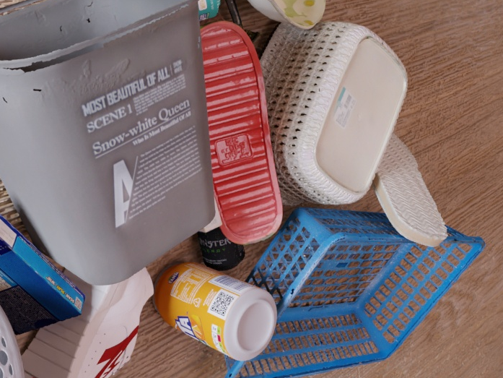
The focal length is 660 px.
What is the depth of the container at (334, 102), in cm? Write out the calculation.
Edges: (335, 21), (335, 205)
Actual span across the line of sight ≈ 23.4 cm
Span in pixels = 205 - 21 = 184 px
Depth = focal length * actual span / span in pixels = 660 * 23.4 / 184 = 83.9 cm
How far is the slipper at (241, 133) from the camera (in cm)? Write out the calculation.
Edges: (221, 21), (255, 243)
Actual span across the line of sight ≈ 25.2 cm
Span in pixels = sqrt((255 - 221)^2 + (243 - 21)^2) = 225 px
Depth = focal length * actual span / span in pixels = 660 * 25.2 / 225 = 73.9 cm
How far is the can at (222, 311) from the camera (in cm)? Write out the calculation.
Edges: (157, 279), (272, 337)
Actual span across the line of sight ≈ 14.6 cm
Span in pixels = sqrt((272 - 157)^2 + (337 - 279)^2) = 129 px
Depth = focal length * actual span / span in pixels = 660 * 14.6 / 129 = 74.7 cm
